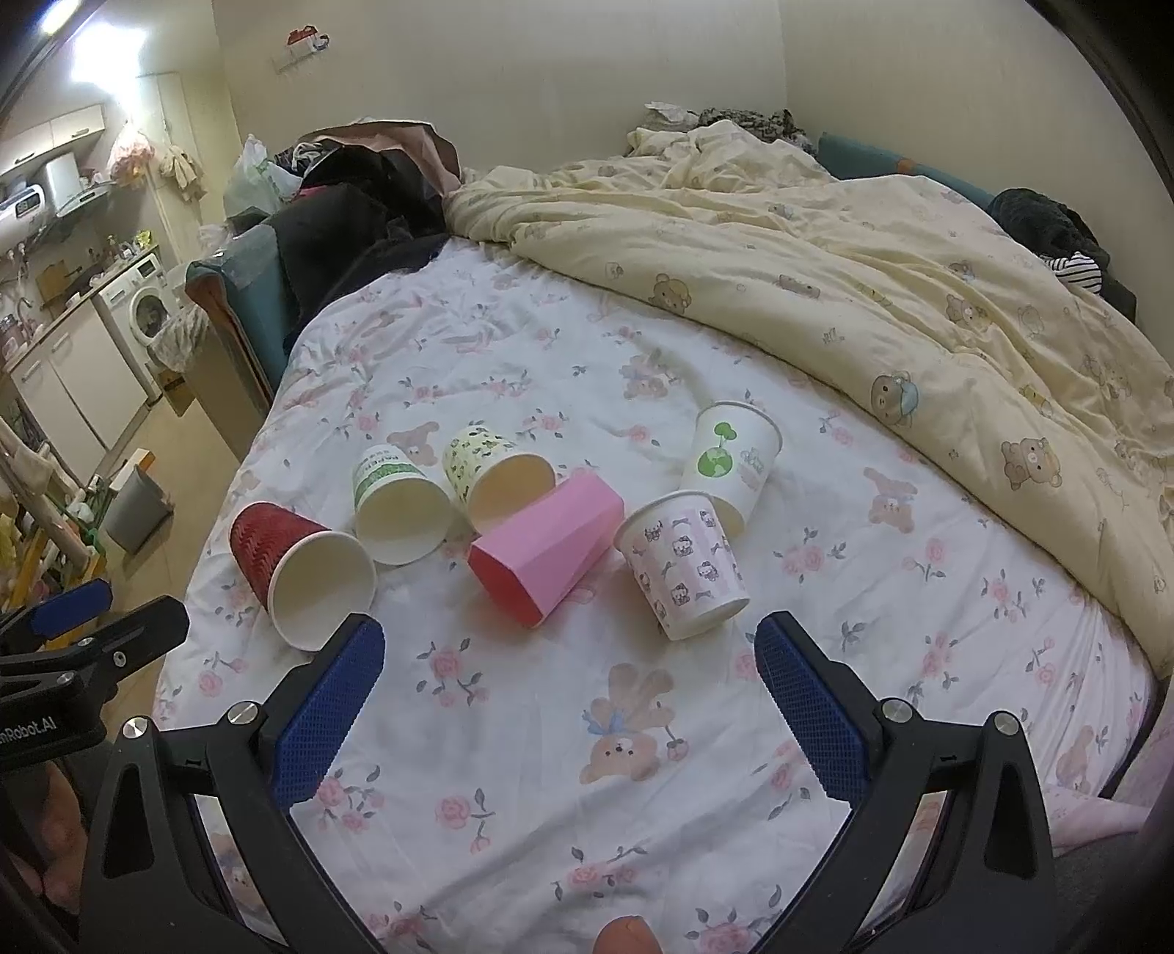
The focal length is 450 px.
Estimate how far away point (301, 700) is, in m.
0.07
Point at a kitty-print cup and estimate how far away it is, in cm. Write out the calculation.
Location: (674, 544)
Edge pixels: (641, 588), (725, 539)
Apparent size = √((725 − 641)² + (588 − 539)²) = 97 px
Physical size ≈ 5.7 cm
Depth = focal length × physical size ÷ apparent size = 450 × 5.7 ÷ 97 = 26.4 cm
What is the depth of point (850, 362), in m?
0.35
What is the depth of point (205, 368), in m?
0.69
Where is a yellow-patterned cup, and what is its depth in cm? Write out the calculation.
Location: (495, 478)
Edge pixels: (456, 493), (523, 449)
Apparent size = √((523 − 456)² + (493 − 449)²) = 80 px
Physical size ≈ 5.6 cm
Depth = focal length × physical size ÷ apparent size = 450 × 5.6 ÷ 80 = 31.5 cm
